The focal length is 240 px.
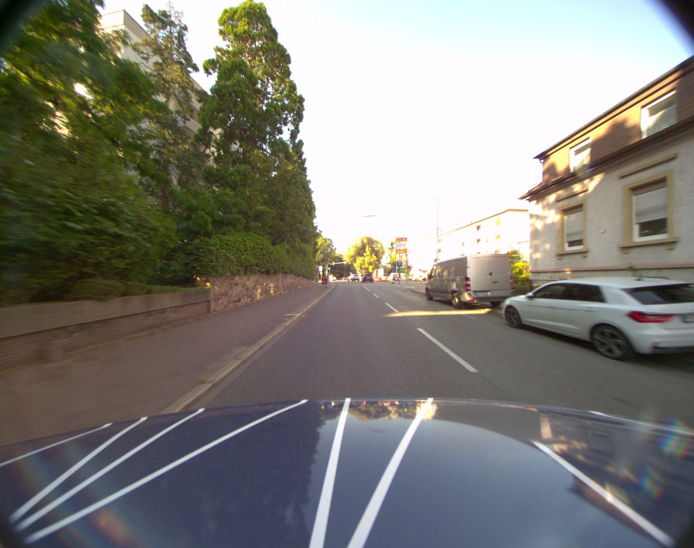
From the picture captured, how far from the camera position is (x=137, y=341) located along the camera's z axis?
5.66m

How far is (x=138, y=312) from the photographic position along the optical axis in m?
5.66

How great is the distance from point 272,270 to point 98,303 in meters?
9.56

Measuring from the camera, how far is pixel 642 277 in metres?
8.39

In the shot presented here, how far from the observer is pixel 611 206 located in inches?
371

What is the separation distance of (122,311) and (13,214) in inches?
96.6

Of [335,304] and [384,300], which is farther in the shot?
[384,300]

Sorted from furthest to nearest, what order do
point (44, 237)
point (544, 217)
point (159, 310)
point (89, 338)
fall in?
point (544, 217) → point (159, 310) → point (89, 338) → point (44, 237)

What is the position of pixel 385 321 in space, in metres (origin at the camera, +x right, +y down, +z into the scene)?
(1.29, 1.53, 8.39)

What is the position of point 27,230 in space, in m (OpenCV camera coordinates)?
(-4.65, -0.68, 3.54)

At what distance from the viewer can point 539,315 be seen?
5.97 meters

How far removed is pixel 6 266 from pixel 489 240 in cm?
5390

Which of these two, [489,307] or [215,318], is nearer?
[215,318]

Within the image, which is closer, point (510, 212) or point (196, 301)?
point (196, 301)

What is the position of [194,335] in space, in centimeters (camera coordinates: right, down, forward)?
(-403, 152, 637)

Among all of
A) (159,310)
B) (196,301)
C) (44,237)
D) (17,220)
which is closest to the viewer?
(17,220)

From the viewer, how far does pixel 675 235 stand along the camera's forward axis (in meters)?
7.53

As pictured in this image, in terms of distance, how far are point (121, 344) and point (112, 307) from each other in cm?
90

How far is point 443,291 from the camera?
12168 mm

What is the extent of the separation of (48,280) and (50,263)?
1.01 feet

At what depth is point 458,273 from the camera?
1060 centimetres

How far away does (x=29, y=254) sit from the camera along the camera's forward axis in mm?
3710

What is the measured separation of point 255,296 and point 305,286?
1317 cm
